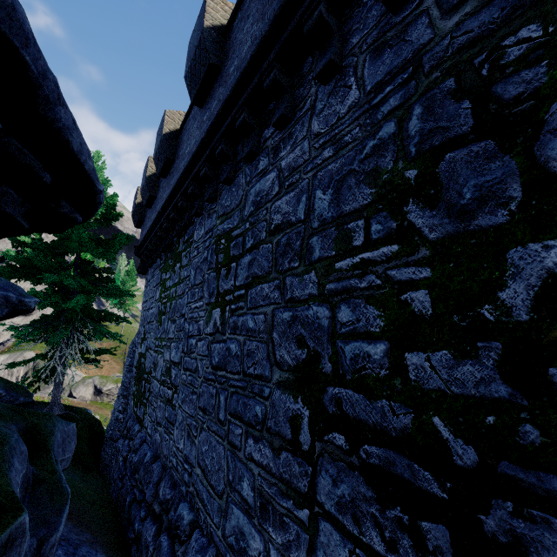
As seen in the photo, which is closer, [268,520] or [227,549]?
[268,520]

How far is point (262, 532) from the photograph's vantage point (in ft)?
11.0

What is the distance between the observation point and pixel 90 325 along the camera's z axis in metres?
13.1

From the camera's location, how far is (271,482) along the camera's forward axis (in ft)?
11.0

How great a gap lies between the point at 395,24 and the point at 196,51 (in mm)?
5362

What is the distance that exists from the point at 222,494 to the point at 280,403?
2190 millimetres

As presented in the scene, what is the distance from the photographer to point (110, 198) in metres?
14.2

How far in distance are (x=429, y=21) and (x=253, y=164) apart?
3.26m

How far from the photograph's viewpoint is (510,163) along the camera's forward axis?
182cm

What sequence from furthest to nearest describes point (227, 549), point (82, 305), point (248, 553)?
point (82, 305)
point (227, 549)
point (248, 553)

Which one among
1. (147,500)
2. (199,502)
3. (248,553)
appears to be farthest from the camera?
(147,500)

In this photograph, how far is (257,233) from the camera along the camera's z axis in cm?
466

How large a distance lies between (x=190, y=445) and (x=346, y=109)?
6491 millimetres

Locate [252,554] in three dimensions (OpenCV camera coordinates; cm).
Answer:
(-32, 342, 345)

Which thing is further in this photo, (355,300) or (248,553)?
(248,553)

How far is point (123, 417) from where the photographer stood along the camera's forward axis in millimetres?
13078

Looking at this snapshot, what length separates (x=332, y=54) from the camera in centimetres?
334

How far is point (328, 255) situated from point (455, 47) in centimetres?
203

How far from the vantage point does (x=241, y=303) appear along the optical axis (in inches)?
187

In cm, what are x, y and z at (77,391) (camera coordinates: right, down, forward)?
(-2602, 1462, 3612)

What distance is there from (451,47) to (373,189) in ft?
3.97

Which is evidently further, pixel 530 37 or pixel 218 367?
pixel 218 367

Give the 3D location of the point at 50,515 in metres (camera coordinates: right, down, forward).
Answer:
(-3.55, 3.70, 4.35)
